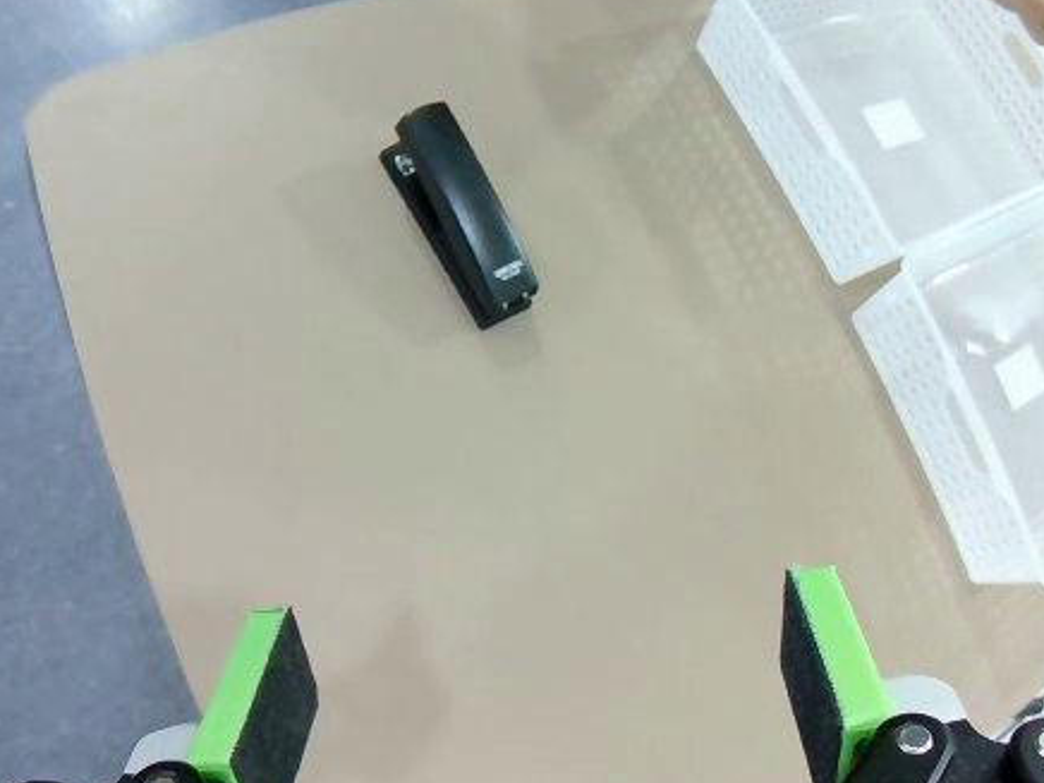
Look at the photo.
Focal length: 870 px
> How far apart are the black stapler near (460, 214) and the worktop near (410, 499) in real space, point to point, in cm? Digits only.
14.6
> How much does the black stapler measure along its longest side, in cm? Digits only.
11.9
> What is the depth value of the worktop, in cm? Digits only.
43.5
